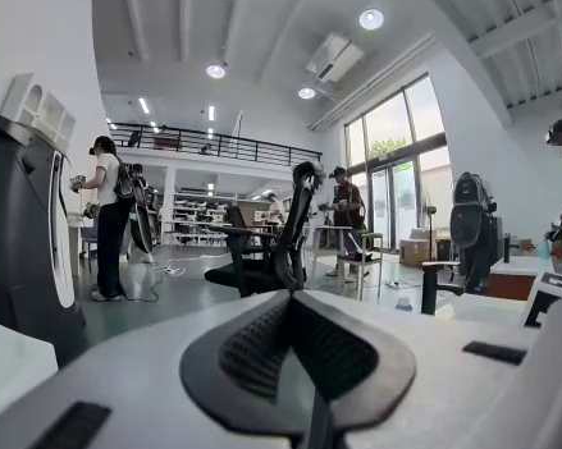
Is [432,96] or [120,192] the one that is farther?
[432,96]

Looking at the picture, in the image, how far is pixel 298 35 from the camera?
12.551 ft

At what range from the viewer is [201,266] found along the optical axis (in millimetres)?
3181

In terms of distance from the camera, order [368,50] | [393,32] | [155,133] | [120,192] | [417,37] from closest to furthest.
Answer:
[120,192], [417,37], [393,32], [368,50], [155,133]

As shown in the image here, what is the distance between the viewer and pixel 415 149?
3826mm

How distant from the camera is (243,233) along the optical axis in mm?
1036

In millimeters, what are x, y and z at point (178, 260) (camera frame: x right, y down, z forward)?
(-1945, 715, 3477)

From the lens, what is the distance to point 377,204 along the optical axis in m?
5.217

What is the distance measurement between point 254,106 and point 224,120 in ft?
4.006

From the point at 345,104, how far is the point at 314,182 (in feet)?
18.972

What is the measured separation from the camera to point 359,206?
8.257ft

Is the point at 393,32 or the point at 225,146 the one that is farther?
the point at 225,146

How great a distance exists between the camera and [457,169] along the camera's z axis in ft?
9.064

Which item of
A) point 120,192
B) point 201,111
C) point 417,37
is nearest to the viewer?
point 120,192

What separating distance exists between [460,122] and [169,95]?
790.8 cm

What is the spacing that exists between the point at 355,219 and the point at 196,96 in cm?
626.3

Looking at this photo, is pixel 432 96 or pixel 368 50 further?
pixel 368 50

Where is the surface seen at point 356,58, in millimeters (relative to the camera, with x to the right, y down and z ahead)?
(2003, -4394, 3782)

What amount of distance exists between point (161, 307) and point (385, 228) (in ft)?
17.065

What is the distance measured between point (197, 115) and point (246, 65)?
2480 mm

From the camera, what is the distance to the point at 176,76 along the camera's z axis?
476.6 centimetres

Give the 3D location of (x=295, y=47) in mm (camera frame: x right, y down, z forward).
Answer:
(368, -5189, 4290)

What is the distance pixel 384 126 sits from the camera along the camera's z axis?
4720 mm
